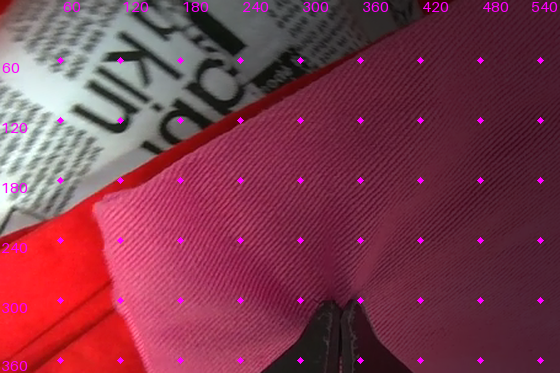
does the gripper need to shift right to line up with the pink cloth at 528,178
yep

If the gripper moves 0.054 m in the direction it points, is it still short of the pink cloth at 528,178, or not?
nope

